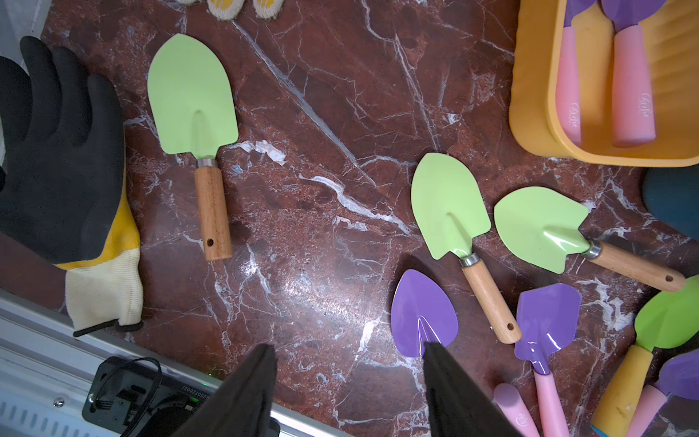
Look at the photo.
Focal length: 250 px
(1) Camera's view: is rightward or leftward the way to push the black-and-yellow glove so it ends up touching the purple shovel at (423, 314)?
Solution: Rightward
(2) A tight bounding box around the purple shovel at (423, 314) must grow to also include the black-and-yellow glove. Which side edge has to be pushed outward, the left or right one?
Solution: Left
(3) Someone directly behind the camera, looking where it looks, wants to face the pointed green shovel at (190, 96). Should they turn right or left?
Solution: Left
